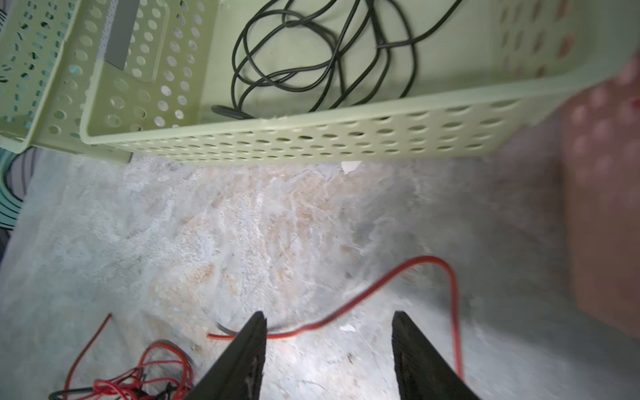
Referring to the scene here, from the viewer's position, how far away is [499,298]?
0.428ft

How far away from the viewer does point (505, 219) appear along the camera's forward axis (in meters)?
0.136

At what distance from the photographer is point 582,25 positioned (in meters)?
0.076

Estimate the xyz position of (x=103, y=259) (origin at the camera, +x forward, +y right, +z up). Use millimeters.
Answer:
(266, -264, -68)

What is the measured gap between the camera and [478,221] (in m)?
0.141

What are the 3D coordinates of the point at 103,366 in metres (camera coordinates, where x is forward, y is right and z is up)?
(0.234, -0.232, -0.164)

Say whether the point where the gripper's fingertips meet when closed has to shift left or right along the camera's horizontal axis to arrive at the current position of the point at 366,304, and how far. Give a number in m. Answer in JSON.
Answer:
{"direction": "right", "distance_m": 0.028}

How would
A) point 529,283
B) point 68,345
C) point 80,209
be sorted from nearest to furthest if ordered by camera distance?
point 529,283 < point 68,345 < point 80,209

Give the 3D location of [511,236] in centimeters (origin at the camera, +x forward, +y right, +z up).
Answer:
(13.4, 11.1, -2.1)

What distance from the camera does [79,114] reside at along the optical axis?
0.240 meters

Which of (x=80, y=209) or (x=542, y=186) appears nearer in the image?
(x=542, y=186)

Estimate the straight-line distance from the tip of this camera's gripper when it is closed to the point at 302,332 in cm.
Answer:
8.6

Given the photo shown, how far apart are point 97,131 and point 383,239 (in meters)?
0.229

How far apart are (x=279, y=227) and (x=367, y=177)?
83mm

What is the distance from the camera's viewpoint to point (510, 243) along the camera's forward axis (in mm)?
133

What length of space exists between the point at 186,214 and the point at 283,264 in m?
0.125

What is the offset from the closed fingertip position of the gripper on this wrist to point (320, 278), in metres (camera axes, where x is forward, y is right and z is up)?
(0.075, -0.004, -0.007)

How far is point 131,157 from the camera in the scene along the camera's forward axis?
0.284 meters

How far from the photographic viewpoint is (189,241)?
0.224m

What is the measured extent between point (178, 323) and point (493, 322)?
0.252m

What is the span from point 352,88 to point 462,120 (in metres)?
0.106

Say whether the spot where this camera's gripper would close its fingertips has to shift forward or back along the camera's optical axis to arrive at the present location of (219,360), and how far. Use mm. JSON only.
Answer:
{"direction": "back", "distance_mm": 26}

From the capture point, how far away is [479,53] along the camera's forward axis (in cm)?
15.6

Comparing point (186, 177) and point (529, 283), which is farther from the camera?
point (186, 177)

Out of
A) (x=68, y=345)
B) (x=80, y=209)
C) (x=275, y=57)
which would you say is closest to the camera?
(x=275, y=57)

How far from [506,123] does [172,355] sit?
29.5 centimetres
